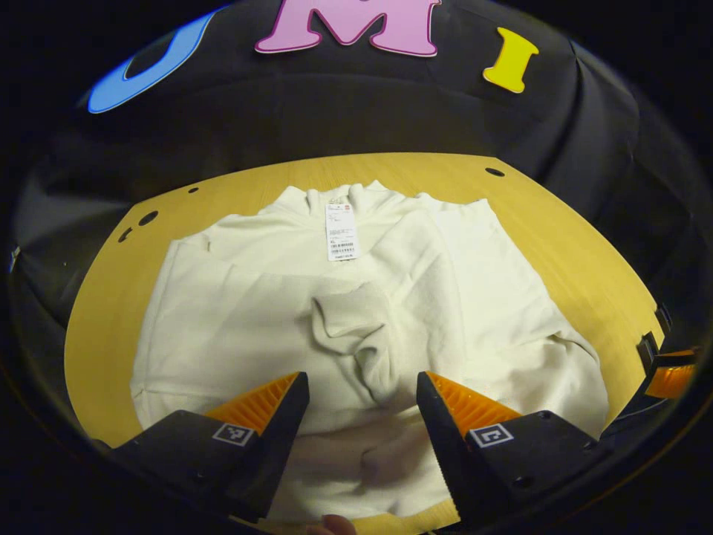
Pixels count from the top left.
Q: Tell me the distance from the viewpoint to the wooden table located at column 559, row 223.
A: It's about 351 millimetres away.
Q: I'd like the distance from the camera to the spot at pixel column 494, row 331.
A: Estimated at 201 millimetres.
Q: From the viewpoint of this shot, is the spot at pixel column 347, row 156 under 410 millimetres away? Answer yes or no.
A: No.
